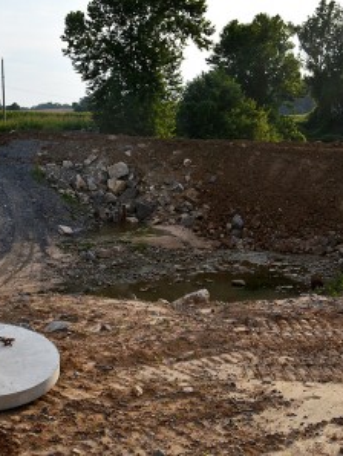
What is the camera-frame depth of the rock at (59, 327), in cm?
917.6
